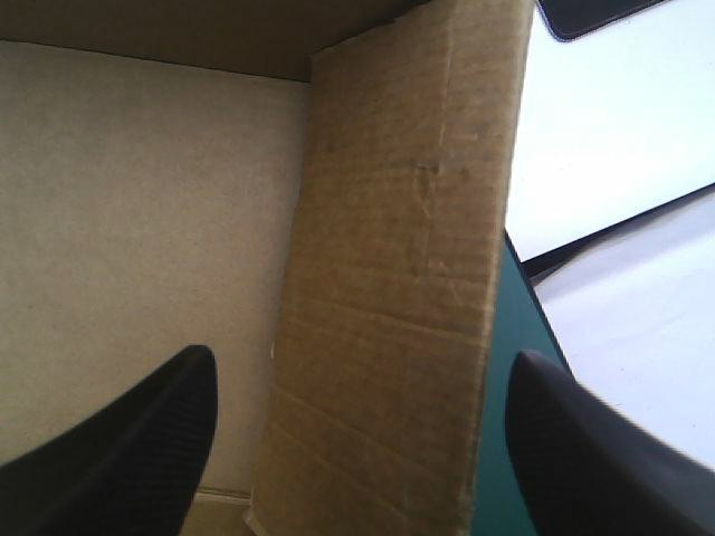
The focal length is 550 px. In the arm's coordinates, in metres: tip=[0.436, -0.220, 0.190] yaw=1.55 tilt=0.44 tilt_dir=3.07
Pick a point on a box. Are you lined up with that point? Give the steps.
Box: pixel (150, 184)
Going straight down, the gripper lands at: (351, 337)
Offset right in the image ≈ -0.087 m
Offset up in the image ≈ 0.064 m
Image right, in the arm's axes = (cos(yaw), sin(yaw)) = (cos(1.55), sin(1.55)) = (0.021, 1.000)
Image up, in the arm's axes = (-sin(yaw), cos(yaw)) = (-1.000, 0.021)
Move = offset right * image right + offset up * image up = -0.087 * (0.021, 1.000) + 0.064 * (-1.000, 0.021) = (-0.066, -0.086) m
Target = tip + move = (0.436, -0.220) + (-0.066, -0.086) = (0.370, -0.306) m
Distance to move = sqrt((-0.066)^2 + (-0.086)^2) = 0.108 m
Lined up (within 0.02 m)? 0.108 >= 0.02, so no
